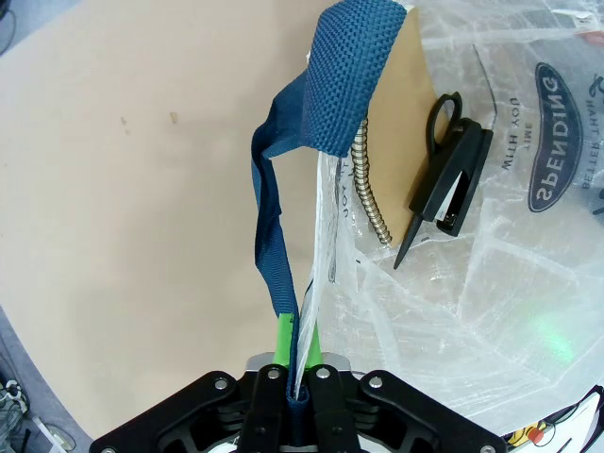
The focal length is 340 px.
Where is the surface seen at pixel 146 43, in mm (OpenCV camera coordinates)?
(-166, -200, 302)

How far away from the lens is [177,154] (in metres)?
0.335

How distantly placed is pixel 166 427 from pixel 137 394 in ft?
1.387

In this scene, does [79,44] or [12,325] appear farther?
[12,325]

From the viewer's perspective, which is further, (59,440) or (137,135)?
(59,440)

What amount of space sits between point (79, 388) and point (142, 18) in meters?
0.504

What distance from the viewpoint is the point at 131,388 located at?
40.3 centimetres

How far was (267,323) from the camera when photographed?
39.1 cm

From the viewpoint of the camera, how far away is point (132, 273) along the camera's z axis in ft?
1.189

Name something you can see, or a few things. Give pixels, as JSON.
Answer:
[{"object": "notebook", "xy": [401, 132]}]

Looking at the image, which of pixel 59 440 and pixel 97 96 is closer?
pixel 97 96

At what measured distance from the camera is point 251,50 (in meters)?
0.315

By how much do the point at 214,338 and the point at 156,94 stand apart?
0.286 metres

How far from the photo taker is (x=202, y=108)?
12.84 inches

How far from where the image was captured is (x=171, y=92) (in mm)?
319

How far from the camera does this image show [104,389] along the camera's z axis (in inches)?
15.77

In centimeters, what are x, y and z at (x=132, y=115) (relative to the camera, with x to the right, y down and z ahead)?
(-18.0, -12.3, 32.1)

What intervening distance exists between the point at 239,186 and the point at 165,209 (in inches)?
3.34
